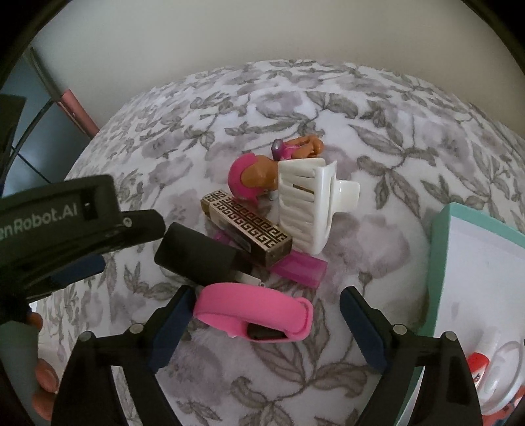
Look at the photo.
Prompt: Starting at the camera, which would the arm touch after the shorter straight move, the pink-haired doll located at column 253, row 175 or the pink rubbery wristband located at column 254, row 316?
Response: The pink rubbery wristband.

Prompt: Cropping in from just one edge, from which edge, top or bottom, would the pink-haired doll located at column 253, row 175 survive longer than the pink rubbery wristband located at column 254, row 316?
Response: Bottom.

